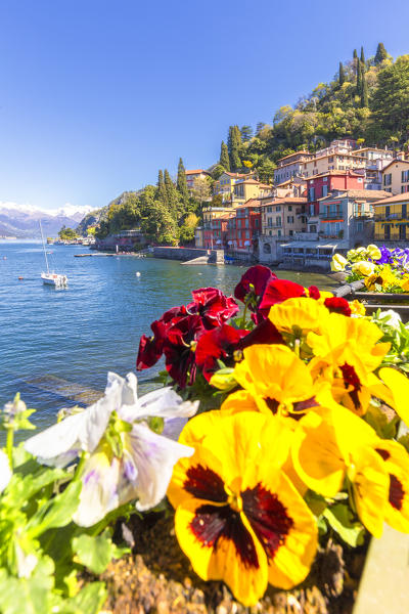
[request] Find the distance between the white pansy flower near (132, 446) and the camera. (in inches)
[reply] Maybe 6.3 inches.
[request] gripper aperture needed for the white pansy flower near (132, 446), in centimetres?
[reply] Close to 5.7 centimetres.
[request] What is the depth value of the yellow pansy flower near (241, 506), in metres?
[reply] Approximately 0.160 metres.
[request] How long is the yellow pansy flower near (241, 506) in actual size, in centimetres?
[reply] Best guess, 6.9 centimetres.
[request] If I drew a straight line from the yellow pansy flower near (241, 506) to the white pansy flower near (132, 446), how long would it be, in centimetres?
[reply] Just about 4.6 centimetres.
